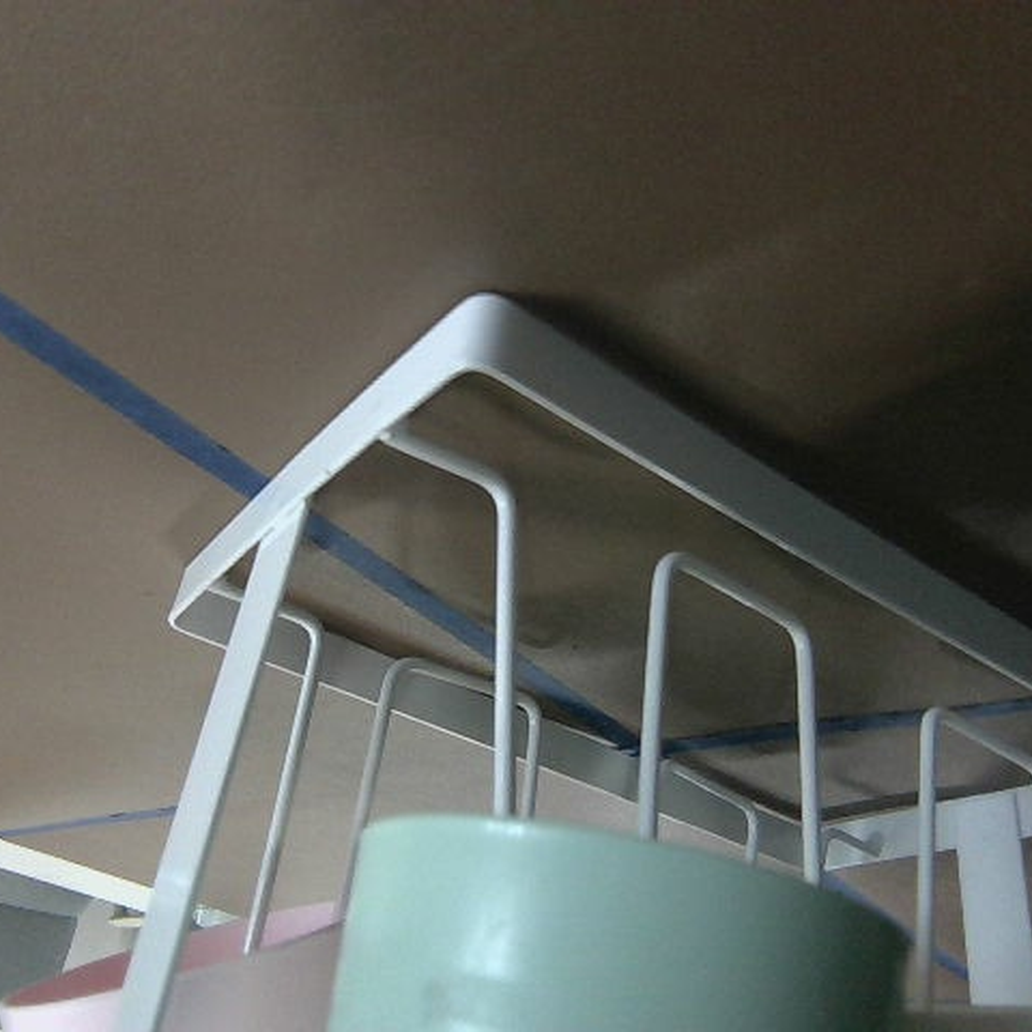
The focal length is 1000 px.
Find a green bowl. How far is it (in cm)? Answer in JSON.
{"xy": [523, 925], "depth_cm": 10.2}
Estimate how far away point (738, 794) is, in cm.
31.9
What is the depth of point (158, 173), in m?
0.14
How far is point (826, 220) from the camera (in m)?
0.13
